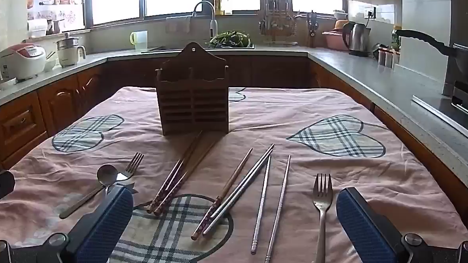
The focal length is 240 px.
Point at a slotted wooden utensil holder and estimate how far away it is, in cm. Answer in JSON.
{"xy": [193, 99], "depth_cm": 47.8}
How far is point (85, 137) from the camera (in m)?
0.469
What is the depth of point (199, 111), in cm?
48.8
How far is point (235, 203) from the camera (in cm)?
30.3
